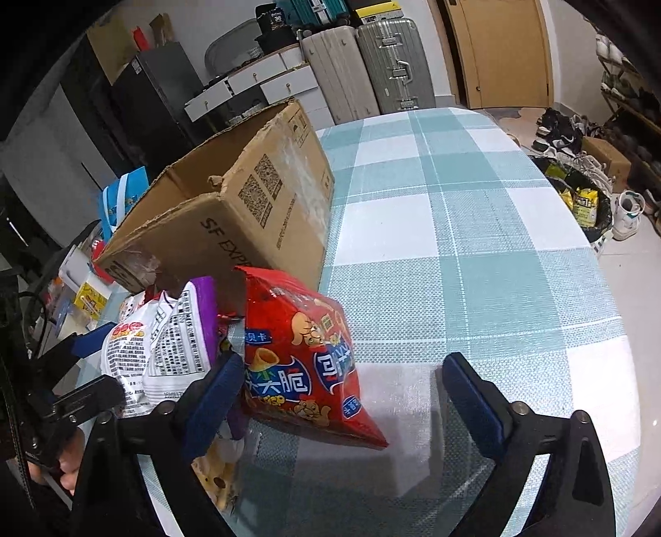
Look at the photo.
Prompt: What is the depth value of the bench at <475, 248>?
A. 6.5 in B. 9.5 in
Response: A

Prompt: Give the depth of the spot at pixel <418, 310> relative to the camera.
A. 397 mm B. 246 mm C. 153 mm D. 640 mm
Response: C

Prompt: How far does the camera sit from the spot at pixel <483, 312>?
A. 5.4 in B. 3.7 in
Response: A

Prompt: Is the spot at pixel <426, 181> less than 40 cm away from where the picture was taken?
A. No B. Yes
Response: B

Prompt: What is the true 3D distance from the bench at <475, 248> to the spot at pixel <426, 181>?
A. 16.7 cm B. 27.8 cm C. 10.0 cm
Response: C

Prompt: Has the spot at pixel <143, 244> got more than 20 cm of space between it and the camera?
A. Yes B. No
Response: B

